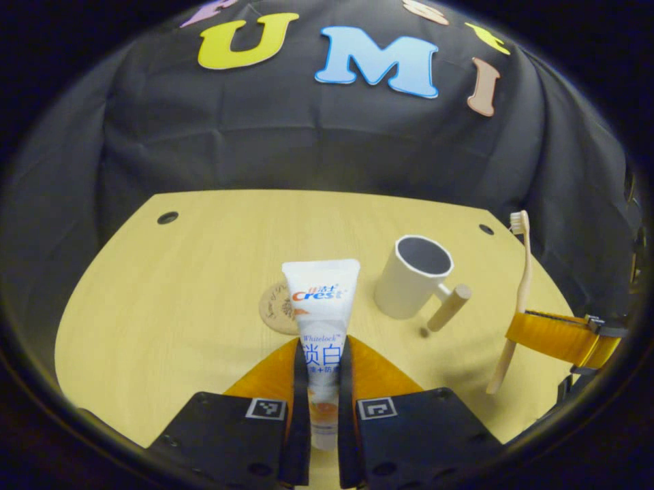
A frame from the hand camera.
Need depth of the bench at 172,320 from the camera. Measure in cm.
24.9cm

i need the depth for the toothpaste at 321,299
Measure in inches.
4.4in

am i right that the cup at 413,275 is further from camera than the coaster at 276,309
nope

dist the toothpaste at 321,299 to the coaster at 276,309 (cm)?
21.3cm

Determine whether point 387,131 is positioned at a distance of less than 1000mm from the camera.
yep

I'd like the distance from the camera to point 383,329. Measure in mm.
292mm

